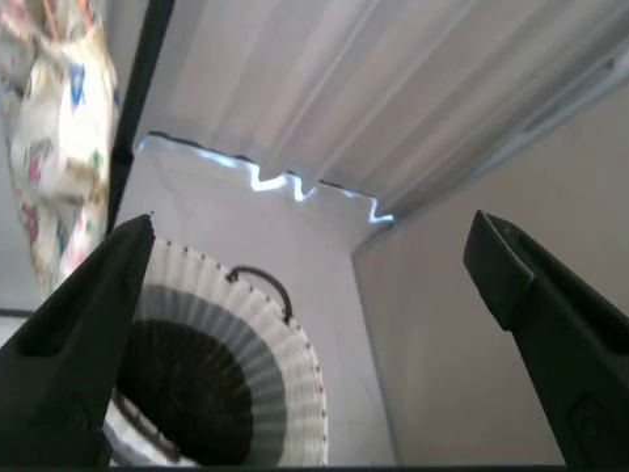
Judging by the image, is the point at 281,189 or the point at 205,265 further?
the point at 281,189

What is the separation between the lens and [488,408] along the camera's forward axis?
44.81 inches

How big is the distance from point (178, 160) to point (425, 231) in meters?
0.86

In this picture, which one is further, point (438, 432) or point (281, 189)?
point (281, 189)

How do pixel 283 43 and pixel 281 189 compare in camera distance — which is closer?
pixel 283 43

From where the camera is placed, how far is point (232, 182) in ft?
4.94

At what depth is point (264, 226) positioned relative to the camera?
58.70 inches

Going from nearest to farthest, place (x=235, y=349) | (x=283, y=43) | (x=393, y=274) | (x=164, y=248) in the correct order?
1. (x=164, y=248)
2. (x=235, y=349)
3. (x=283, y=43)
4. (x=393, y=274)

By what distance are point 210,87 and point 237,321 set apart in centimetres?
74.6

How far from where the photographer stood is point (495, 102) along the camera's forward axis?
148.6 cm

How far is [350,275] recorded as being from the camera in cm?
159.3

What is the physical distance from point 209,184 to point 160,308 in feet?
1.99

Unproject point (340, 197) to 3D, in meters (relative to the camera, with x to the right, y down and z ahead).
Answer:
(0.099, -0.159, 1.751)

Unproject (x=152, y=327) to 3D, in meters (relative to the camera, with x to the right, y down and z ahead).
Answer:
(-0.391, 0.219, 0.992)

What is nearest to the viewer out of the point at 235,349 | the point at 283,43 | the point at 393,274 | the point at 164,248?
the point at 164,248

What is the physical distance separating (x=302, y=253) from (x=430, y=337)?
509mm

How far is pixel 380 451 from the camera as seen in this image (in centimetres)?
132.7

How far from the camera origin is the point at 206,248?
133.5cm

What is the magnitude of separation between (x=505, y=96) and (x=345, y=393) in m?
1.11

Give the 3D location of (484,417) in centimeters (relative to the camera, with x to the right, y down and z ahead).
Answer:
(44.0, 47.4, 114.2)

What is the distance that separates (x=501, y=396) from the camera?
1122mm

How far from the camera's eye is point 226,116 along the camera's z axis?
1385mm

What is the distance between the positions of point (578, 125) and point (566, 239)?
29.6 centimetres
